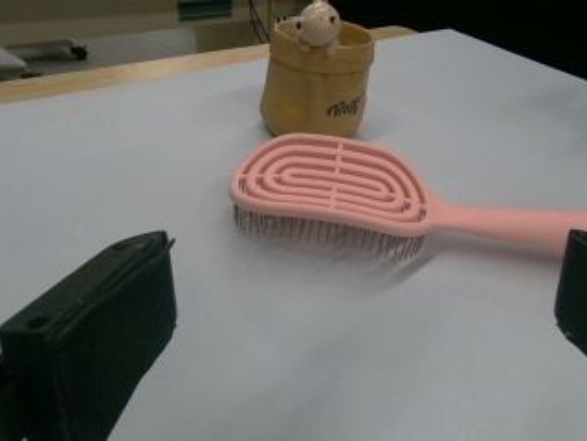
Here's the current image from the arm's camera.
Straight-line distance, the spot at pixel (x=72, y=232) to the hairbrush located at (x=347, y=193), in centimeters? approximately 15.2cm
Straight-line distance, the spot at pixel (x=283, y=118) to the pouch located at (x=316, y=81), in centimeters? approximately 3.8cm
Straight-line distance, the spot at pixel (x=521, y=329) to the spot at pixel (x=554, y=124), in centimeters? approximately 29.7cm
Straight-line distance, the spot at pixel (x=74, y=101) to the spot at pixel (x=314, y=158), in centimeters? approximately 22.6cm
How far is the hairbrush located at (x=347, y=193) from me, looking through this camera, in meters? approximately 0.221m
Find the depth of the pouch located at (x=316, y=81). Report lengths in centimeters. approximately 27.7cm
